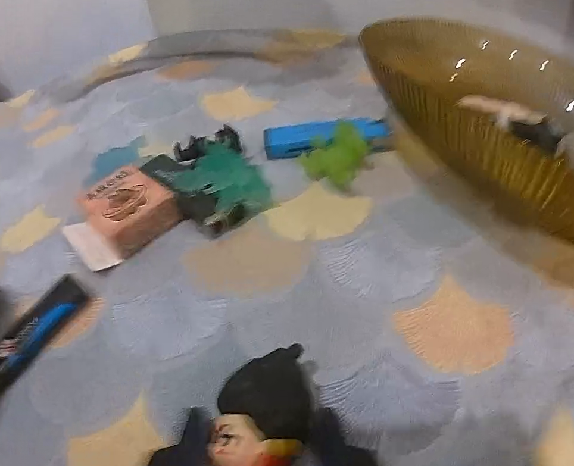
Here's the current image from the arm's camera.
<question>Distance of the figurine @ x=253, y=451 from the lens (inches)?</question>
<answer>about 3.3 in</answer>
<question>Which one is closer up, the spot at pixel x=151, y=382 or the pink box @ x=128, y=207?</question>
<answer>the spot at pixel x=151, y=382</answer>
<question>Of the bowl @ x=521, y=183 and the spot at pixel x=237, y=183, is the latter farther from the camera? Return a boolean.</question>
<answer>true</answer>
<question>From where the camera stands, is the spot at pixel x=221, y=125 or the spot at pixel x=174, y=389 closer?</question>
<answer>the spot at pixel x=174, y=389</answer>
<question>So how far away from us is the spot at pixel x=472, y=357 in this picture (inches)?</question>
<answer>about 5.0 in</answer>
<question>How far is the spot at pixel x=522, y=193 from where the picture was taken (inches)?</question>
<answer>about 5.5 in</answer>
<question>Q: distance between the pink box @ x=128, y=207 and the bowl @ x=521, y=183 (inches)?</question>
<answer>about 7.2 in</answer>
